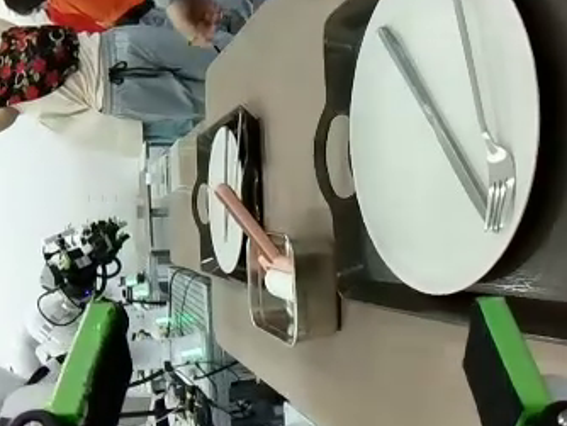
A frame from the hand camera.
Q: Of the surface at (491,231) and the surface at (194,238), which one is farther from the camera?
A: The surface at (194,238)
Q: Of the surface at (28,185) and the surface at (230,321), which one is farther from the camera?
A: The surface at (28,185)
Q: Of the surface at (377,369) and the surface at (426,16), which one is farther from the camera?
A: The surface at (377,369)
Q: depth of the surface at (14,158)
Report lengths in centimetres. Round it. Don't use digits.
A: Four hundred forty-six centimetres
